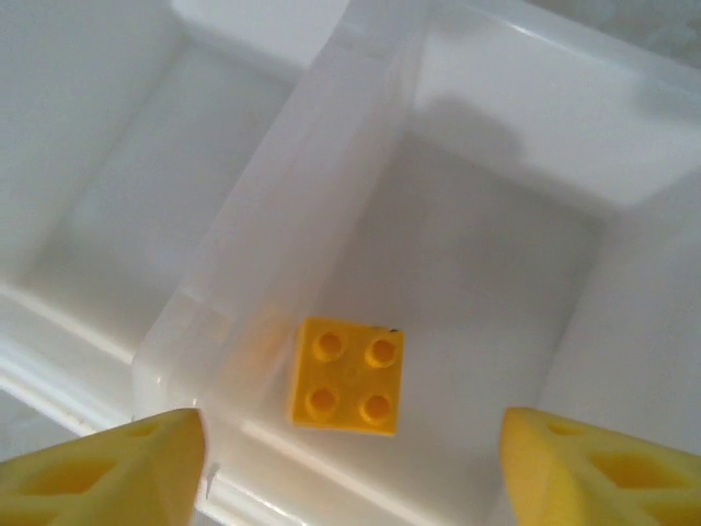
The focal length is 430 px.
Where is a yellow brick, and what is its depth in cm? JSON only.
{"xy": [347, 376], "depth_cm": 13.8}
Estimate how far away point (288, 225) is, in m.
0.113
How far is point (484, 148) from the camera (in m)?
0.183
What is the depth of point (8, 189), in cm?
16.6
